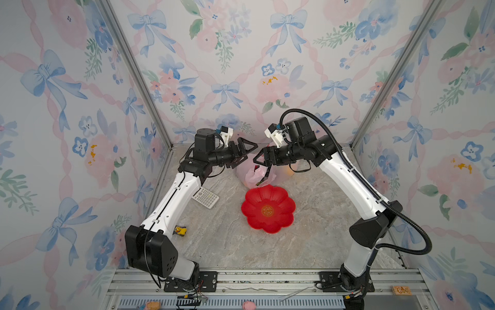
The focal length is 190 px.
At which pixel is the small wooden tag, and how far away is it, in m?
(399, 290), 0.732 m
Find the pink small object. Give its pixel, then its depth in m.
(248, 304), 0.691 m
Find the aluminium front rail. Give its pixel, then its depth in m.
(399, 288), 0.734 m
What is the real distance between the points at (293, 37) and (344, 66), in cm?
28.9
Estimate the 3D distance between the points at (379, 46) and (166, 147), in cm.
124.9
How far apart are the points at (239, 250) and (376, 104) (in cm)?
101.9
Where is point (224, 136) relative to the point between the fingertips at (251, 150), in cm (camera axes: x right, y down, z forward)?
-10.2, -5.2, -2.8
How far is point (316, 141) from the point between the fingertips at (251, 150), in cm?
27.2
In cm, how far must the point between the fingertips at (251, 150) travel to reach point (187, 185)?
30.6
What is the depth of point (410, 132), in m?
0.844
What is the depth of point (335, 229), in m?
0.901
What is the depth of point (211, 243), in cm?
85.3
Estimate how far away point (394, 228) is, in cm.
92.7
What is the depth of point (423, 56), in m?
0.790
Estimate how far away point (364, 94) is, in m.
1.026
